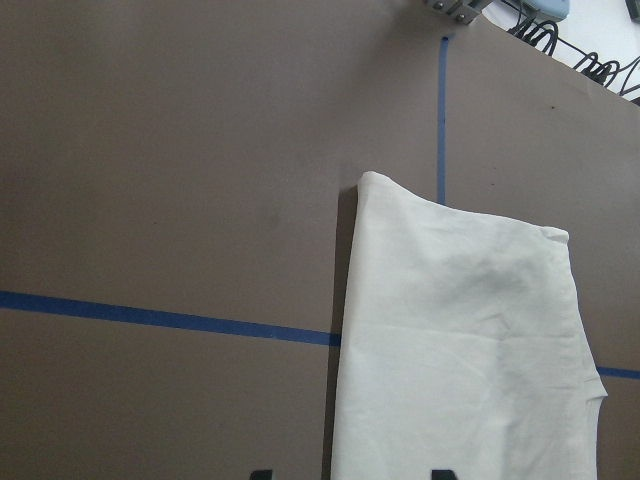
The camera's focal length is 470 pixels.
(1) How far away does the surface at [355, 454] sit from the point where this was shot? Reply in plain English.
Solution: The camera sees the surface at [355, 454] at a depth of 0.359 m.
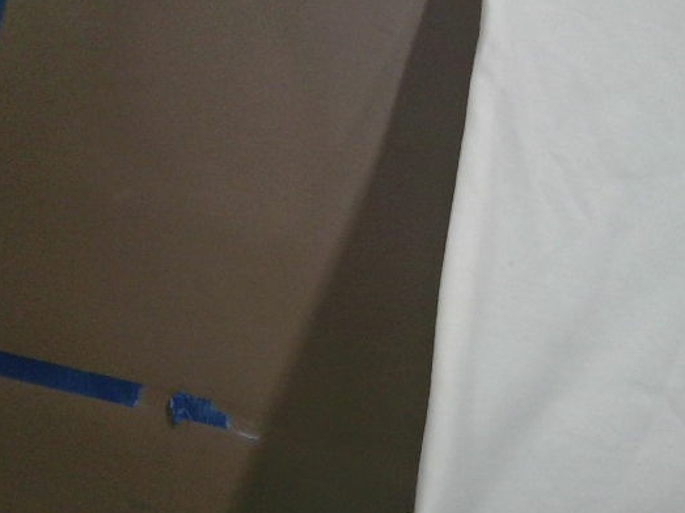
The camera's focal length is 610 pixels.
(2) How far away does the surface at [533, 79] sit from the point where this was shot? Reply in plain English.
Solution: The camera sees the surface at [533, 79] at a depth of 0.236 m.
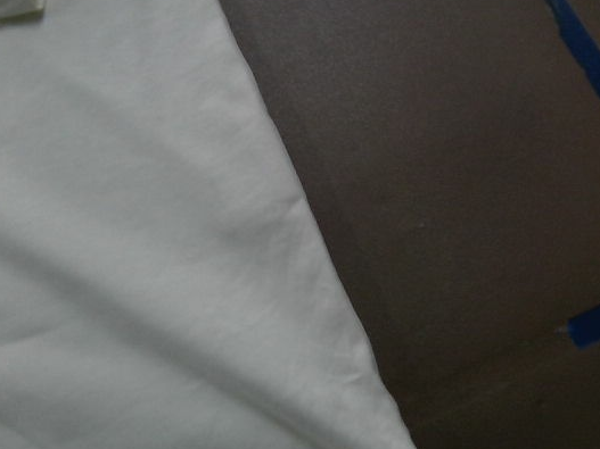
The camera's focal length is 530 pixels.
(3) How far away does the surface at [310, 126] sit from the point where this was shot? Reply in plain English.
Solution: The camera sees the surface at [310, 126] at a depth of 0.203 m.
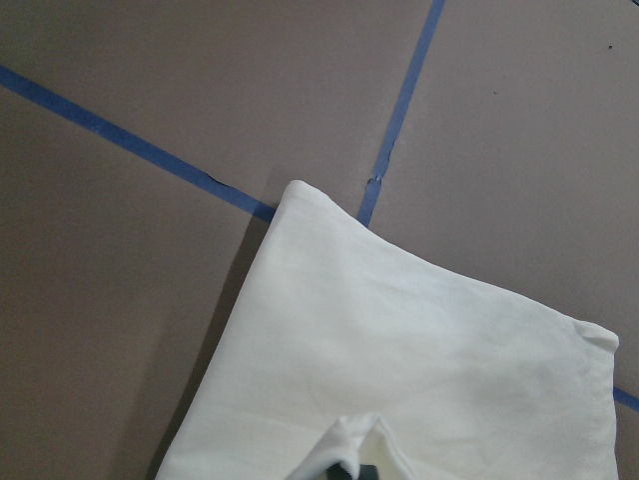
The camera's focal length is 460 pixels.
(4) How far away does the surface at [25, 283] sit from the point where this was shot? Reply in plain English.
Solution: The camera sees the surface at [25, 283] at a depth of 0.230 m.
